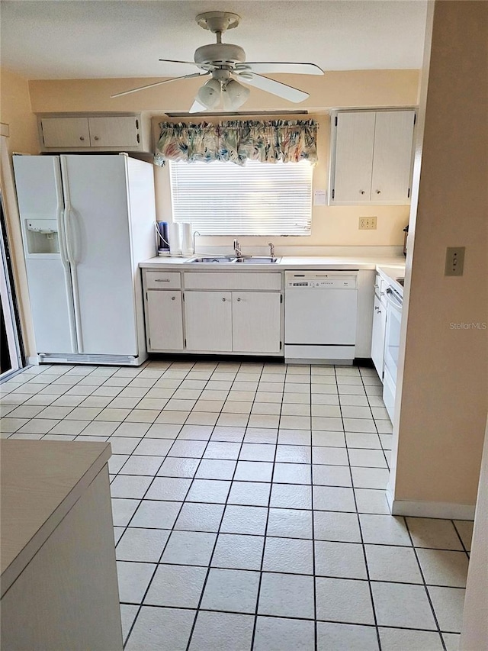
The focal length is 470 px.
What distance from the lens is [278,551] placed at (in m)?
1.92

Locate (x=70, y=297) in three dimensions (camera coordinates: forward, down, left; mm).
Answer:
(4020, -242, 1490)

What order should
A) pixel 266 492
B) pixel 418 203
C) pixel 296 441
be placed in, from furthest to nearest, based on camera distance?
pixel 296 441 → pixel 266 492 → pixel 418 203

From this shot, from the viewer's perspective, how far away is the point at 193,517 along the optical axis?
214 centimetres

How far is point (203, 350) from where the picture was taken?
423 cm

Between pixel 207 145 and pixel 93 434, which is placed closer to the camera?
pixel 93 434

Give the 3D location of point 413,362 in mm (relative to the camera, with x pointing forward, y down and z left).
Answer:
(1997, 156, -724)

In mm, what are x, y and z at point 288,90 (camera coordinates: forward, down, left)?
(2797, -1404, -267)

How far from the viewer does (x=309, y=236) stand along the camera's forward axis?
14.7 ft

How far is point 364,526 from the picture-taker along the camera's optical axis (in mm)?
2062

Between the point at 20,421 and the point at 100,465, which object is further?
the point at 20,421

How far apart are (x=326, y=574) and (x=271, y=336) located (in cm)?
249

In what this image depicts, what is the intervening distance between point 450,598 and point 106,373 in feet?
10.1

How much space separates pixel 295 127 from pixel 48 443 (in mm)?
3799

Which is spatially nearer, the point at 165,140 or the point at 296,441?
the point at 296,441

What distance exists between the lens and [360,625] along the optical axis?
5.19 feet

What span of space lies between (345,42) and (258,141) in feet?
4.31

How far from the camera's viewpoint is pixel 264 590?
1.73 metres

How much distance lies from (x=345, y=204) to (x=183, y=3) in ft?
6.93

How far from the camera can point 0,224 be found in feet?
12.7

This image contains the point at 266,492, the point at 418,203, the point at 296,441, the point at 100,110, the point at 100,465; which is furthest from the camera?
the point at 100,110

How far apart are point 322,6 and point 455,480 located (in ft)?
8.09

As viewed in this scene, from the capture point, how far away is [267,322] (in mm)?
4102
